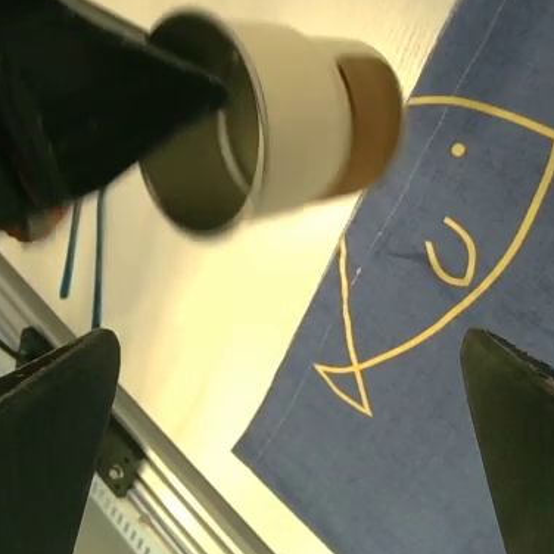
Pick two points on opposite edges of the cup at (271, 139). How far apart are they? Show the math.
Actual span ≈ 6.5 cm
Endpoints: (266, 216), (281, 25)
Span in pixels = √((281 - 266)² + (216 - 25)²) = 192 px
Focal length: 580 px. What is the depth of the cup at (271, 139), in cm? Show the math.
Depth = focal length × actual span / span in pixels = 580 × 6.5 / 192 = 19.6 cm
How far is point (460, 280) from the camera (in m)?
0.311
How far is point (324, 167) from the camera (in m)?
0.200
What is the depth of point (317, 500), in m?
0.407
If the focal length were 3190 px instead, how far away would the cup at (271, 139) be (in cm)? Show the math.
Depth = focal length × actual span / span in pixels = 3190 × 6.5 / 192 = 108.0 cm
